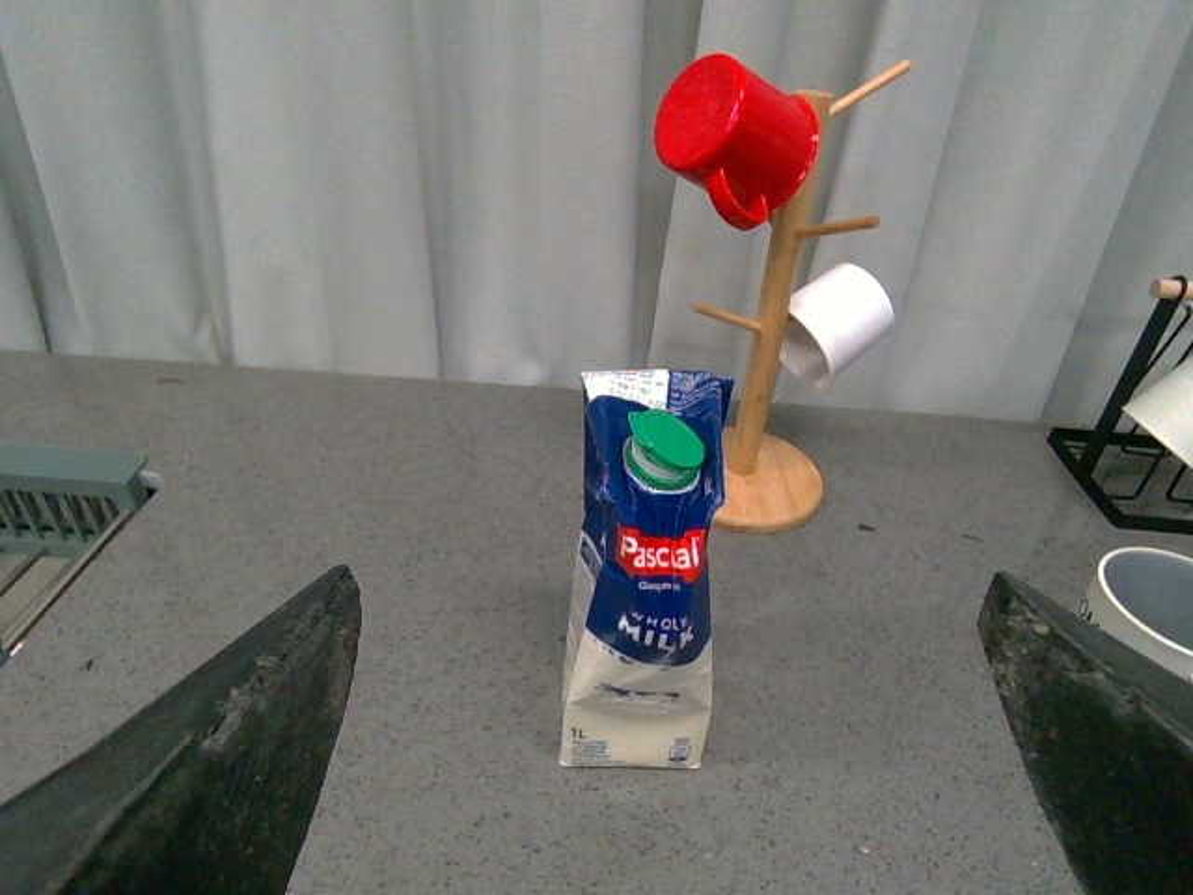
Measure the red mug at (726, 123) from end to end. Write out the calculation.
Actual size ≈ 9.3 cm
Endpoints: (677, 77), (796, 189)
Size in the image = sqrt((796 - 677)^2 + (189 - 77)^2) = 163 px
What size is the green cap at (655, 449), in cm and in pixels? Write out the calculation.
Actual size ≈ 3.0 cm
Endpoints: (627, 449), (703, 449)
Size in the image = 703 - 627 = 76 px
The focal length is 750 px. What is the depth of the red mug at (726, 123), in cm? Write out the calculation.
Depth = focal length * actual size / size in the image = 750 * 9.3 / 163 = 42.8 cm
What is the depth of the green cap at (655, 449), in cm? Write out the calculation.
Depth = focal length * actual size / size in the image = 750 * 3.0 / 76 = 29.6 cm
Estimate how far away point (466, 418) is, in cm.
66.8
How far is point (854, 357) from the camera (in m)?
0.535
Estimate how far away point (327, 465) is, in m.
0.599
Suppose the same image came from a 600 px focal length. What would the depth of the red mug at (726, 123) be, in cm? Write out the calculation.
Depth = focal length * actual size / size in the image = 600 * 9.3 / 163 = 34.2 cm
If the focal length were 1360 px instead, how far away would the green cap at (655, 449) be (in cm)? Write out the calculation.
Depth = focal length * actual size / size in the image = 1360 * 3.0 / 76 = 53.7 cm
